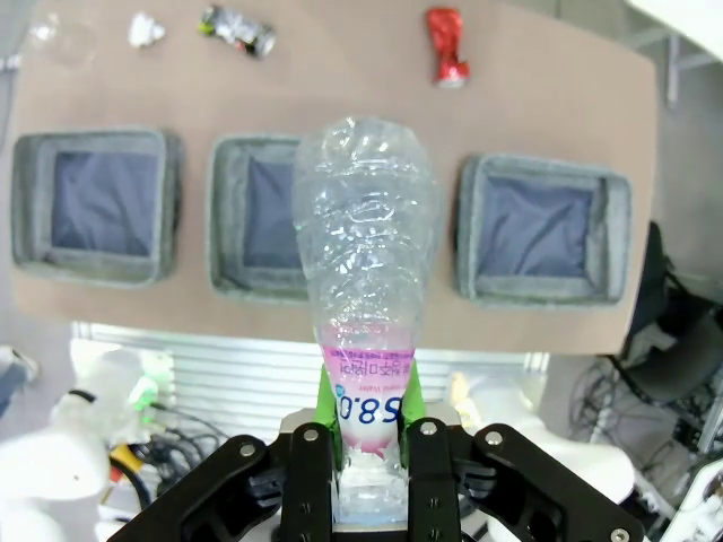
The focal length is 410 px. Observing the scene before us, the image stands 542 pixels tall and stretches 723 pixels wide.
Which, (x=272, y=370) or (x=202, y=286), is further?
(x=272, y=370)

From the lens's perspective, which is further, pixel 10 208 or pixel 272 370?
pixel 272 370

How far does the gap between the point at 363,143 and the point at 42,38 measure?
0.772 metres

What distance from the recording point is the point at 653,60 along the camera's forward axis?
151.4 cm

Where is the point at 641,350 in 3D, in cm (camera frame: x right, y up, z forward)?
(132.5, -32.5, 160.8)

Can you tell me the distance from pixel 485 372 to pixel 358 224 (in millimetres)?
811

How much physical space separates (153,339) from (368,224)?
2.565 feet

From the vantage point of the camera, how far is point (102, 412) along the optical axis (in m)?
0.600

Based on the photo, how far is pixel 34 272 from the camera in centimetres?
50.7

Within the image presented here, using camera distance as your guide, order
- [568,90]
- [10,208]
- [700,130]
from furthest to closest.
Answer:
1. [700,130]
2. [568,90]
3. [10,208]

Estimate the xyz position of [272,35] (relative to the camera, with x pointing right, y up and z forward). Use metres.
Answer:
(-0.127, 0.361, 0.523)

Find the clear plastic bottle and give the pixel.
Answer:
(364,248)

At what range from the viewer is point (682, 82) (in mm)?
1544

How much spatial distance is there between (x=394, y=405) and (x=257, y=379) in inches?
29.27

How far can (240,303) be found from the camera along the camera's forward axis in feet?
2.060

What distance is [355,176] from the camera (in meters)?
0.125

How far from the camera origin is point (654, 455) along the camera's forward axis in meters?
2.048

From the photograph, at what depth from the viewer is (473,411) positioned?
2.654ft
